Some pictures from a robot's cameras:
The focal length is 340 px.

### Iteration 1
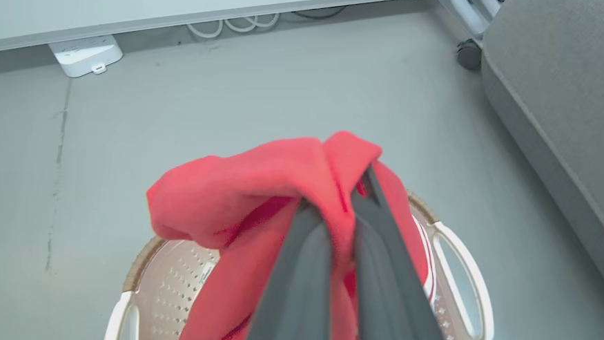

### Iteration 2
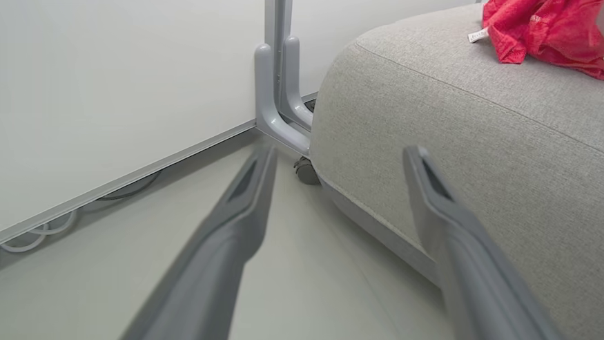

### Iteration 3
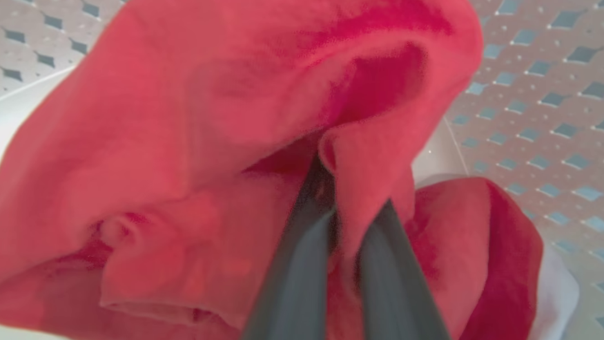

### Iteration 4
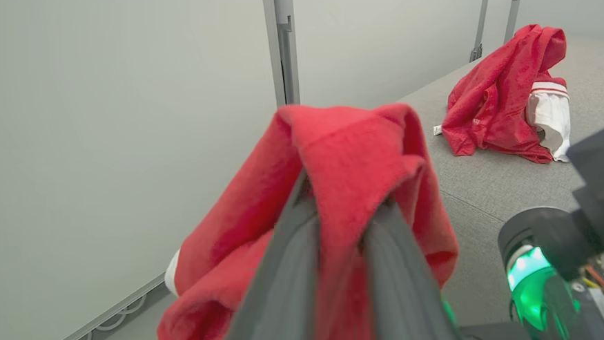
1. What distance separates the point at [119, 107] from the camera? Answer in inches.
around 21.6 inches
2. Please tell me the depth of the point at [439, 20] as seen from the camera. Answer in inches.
around 43.5 inches
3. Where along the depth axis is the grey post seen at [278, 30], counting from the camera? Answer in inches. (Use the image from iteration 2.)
around 26.4 inches
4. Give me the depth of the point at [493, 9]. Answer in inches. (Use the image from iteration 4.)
around 51.1 inches
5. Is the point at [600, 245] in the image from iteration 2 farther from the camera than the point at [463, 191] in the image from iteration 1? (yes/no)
no
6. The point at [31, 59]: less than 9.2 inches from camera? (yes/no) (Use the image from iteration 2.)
no
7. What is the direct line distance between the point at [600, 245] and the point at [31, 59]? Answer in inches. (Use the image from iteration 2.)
around 24.9 inches
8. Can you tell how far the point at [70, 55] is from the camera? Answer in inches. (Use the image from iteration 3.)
around 5.2 inches
